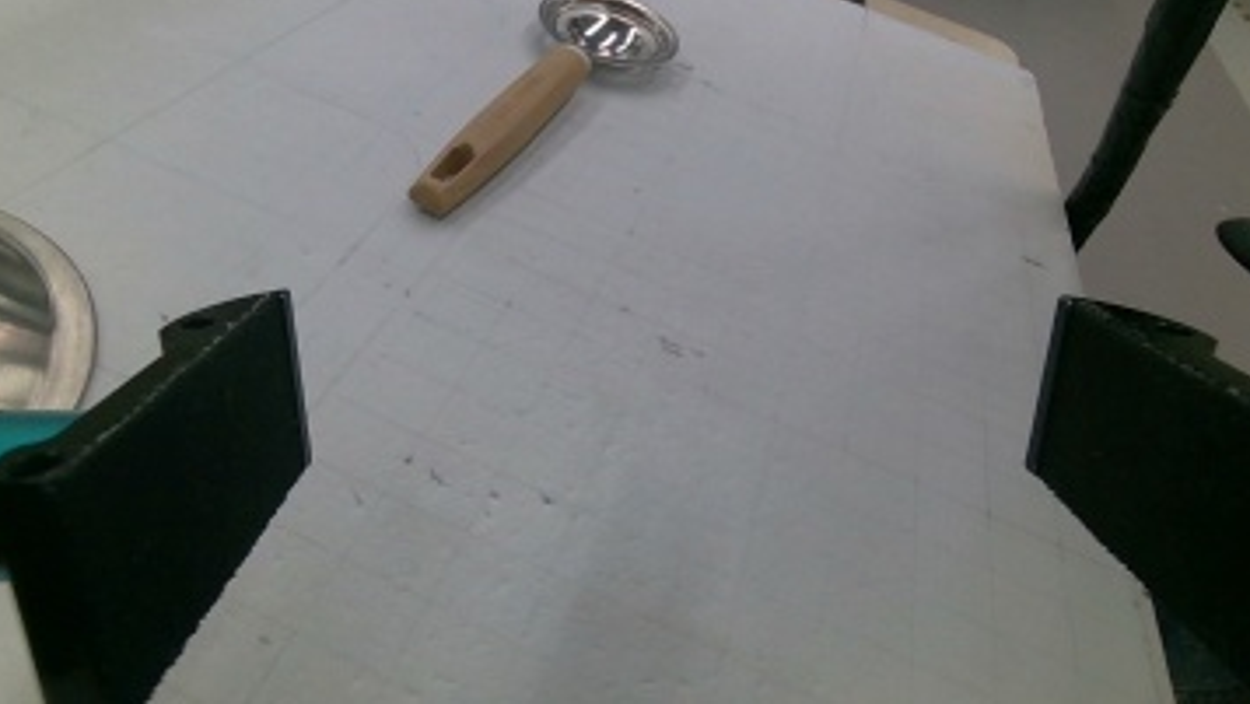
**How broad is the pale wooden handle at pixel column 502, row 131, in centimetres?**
2.2

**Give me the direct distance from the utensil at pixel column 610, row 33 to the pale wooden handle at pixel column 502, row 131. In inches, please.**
4.8

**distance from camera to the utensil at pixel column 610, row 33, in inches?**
15.3

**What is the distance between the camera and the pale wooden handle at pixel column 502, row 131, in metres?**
0.300

